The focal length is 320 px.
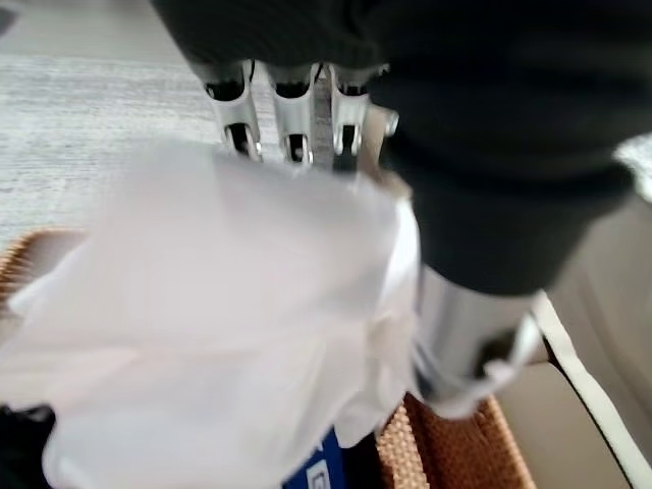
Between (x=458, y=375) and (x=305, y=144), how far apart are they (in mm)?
117

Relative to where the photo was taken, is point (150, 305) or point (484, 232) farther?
point (150, 305)

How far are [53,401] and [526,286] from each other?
0.652ft

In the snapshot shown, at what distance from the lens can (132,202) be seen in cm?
13.6

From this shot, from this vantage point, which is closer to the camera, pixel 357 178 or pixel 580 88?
pixel 580 88

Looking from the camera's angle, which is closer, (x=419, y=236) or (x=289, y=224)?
(x=419, y=236)

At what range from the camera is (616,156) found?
0.061 m

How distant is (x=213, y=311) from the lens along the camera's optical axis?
142 mm

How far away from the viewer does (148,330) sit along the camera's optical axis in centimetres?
14.5

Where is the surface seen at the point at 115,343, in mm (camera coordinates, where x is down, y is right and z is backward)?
(37, -100, -147)

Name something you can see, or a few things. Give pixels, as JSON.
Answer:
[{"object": "white garment", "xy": [224, 326]}]

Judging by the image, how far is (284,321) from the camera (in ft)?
0.475

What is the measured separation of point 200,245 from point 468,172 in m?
0.115

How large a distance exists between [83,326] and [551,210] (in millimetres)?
181

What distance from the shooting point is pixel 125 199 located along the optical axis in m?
0.136

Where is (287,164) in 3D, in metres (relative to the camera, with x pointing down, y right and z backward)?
(-0.043, -0.020, -0.141)

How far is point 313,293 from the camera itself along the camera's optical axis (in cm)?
14.3

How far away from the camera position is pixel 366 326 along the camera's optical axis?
153mm
